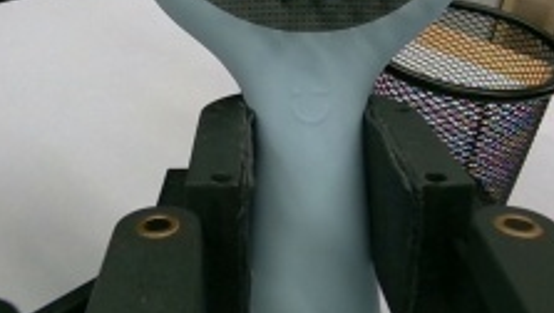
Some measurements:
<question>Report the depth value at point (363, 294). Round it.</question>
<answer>9 cm</answer>
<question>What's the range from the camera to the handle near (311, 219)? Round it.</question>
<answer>9 cm</answer>
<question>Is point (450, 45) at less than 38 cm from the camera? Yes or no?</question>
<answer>yes</answer>
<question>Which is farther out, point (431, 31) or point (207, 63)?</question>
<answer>point (207, 63)</answer>
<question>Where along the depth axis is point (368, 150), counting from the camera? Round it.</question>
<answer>9 cm</answer>
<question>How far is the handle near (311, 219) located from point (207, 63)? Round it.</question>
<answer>33 cm</answer>
